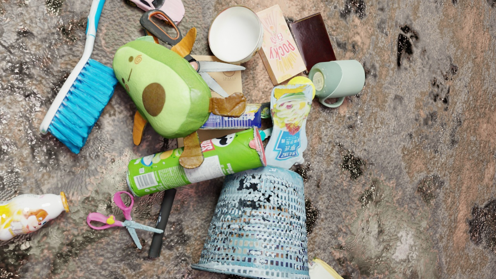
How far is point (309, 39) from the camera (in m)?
0.82
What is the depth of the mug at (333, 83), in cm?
82.0
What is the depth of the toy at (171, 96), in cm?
58.2
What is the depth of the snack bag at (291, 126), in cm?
75.2
